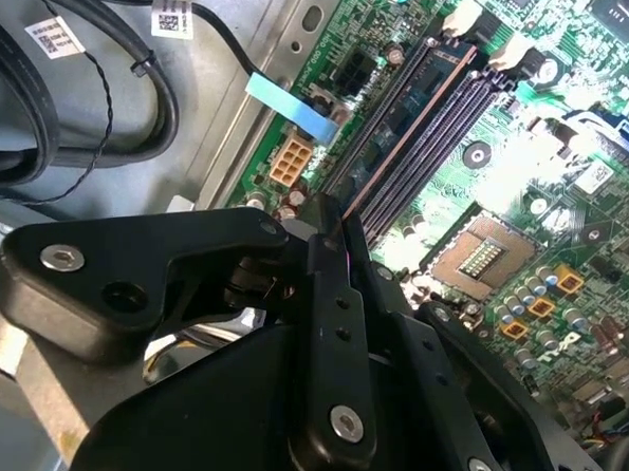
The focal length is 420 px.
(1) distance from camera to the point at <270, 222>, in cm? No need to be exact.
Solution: 12cm.
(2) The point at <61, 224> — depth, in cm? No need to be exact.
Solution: 8cm.
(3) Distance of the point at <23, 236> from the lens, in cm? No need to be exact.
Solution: 7cm.
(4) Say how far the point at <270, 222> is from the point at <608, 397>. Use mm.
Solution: 245mm.
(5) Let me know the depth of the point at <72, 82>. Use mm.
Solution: 172mm.
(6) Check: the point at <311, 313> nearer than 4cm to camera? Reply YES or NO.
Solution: NO.
